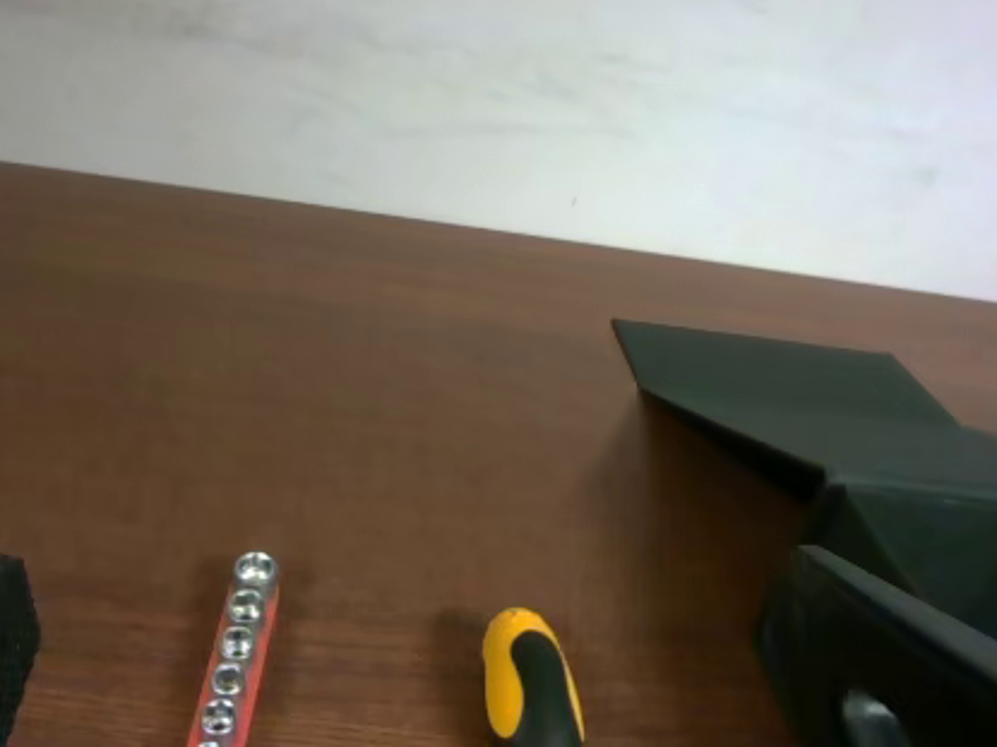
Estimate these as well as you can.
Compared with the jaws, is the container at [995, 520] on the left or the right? Right.
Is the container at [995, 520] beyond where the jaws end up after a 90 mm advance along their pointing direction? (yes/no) Yes.
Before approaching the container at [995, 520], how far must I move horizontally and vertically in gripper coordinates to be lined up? Right: 216 mm; down: 120 mm.
